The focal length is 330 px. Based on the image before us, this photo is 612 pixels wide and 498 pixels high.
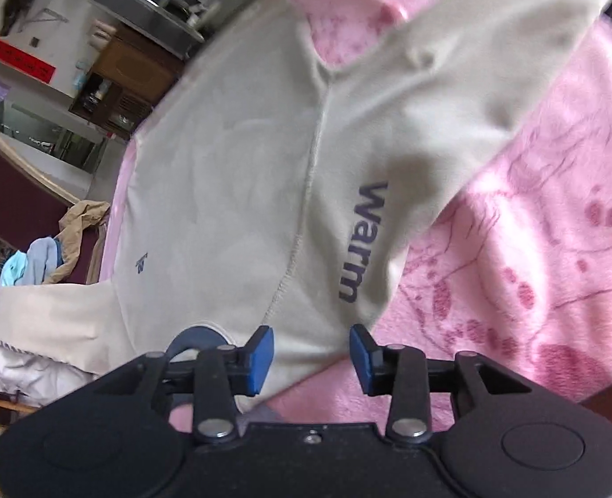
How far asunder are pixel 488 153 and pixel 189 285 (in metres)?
0.262

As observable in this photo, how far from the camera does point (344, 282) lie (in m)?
0.186

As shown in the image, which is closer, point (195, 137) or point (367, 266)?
point (367, 266)

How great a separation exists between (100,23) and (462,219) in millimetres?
2518

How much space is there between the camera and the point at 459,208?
0.150 metres

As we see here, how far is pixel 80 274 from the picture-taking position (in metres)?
0.515

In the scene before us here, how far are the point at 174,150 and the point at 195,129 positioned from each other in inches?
1.97

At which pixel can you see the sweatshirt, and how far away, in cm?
(241, 179), 28.8 cm

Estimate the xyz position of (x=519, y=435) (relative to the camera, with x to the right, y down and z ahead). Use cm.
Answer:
(4.1, 3.5, 4.6)

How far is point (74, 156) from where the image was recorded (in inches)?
113.40

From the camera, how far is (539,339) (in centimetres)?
10.8

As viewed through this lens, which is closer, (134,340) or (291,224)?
(291,224)

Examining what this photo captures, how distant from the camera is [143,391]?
0.217ft

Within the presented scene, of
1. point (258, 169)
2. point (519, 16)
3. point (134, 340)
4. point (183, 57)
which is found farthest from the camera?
point (183, 57)

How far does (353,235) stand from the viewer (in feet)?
0.632

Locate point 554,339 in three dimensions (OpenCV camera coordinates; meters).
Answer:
(0.102, 0.037, 0.104)

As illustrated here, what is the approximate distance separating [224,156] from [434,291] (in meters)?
0.254

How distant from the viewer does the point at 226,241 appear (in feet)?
0.896
